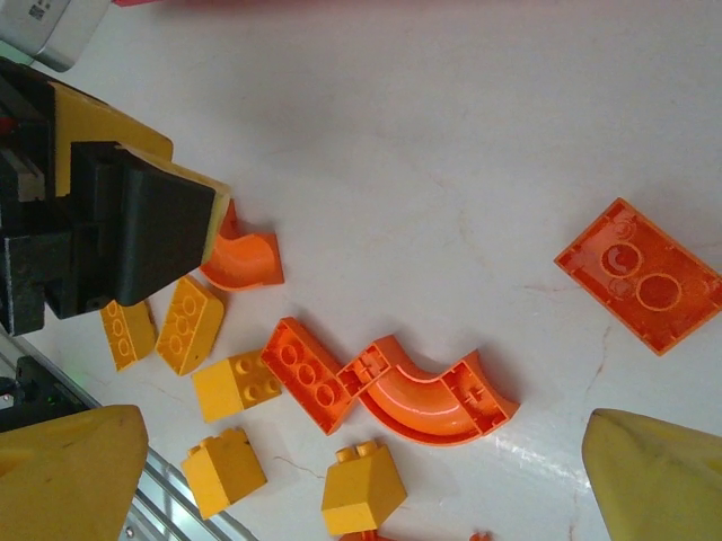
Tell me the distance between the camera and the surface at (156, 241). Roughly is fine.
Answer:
16 cm
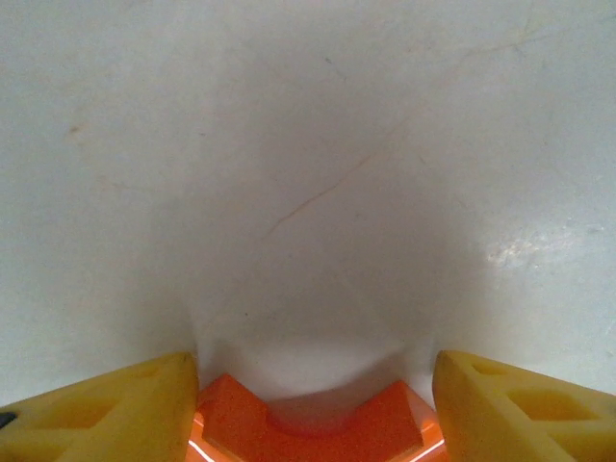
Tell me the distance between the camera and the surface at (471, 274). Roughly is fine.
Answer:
9 cm
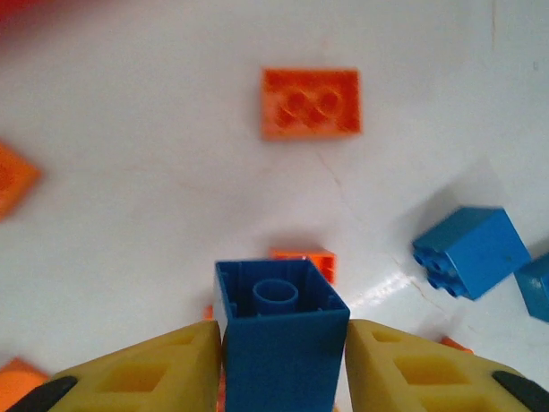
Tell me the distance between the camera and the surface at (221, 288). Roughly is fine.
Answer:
10 cm
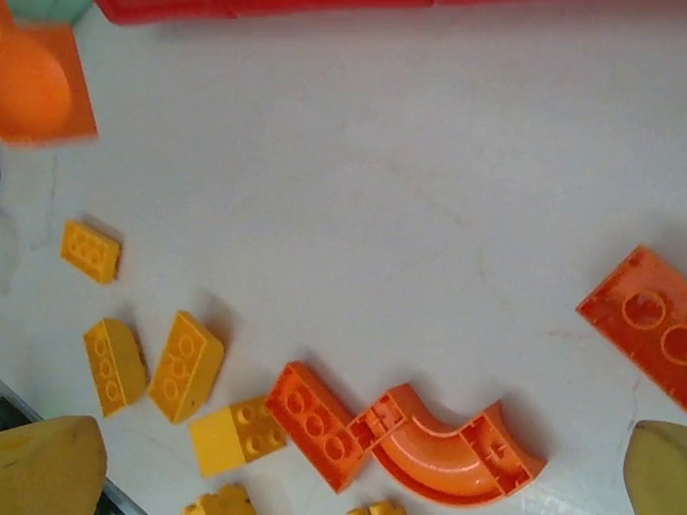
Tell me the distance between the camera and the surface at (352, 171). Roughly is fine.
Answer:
27 cm
